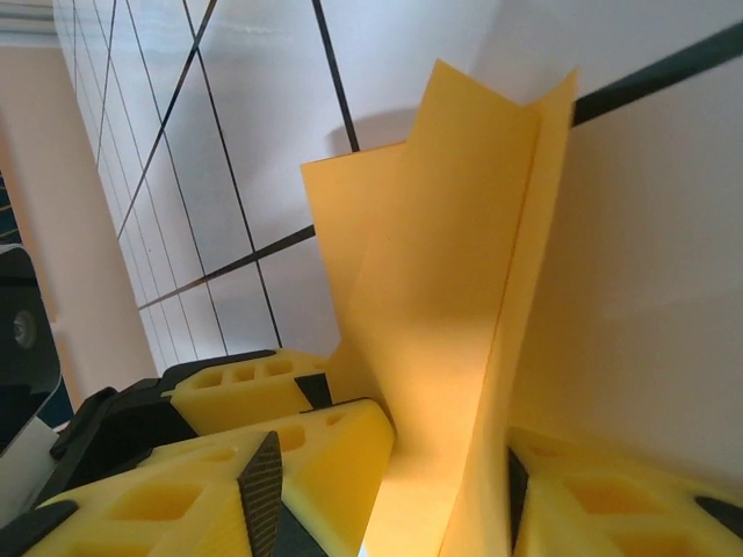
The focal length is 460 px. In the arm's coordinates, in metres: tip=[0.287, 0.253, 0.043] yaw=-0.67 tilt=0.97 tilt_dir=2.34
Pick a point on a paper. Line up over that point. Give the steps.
Paper: pixel (441, 290)
Going straight down, the gripper lands at: (459, 413)
Offset right in the image ≈ -0.008 m
Offset up in the image ≈ 0.027 m
Image right, in the arm's axes = (cos(yaw), sin(yaw)) = (cos(-0.67), sin(-0.67)) = (0.784, -0.621)
Image up, in the arm's axes = (-sin(yaw), cos(yaw)) = (0.621, 0.784)
Move = offset right * image right + offset up * image up = -0.008 * (0.784, -0.621) + 0.027 * (0.621, 0.784) = (0.010, 0.026) m
Goal = tip + move = (0.287, 0.253) + (0.010, 0.026) = (0.297, 0.279) m
Distance to move = sqrt(0.010^2 + 0.026^2) = 0.028 m
Already lined up (within 0.02 m)? 0.028 >= 0.02, so no
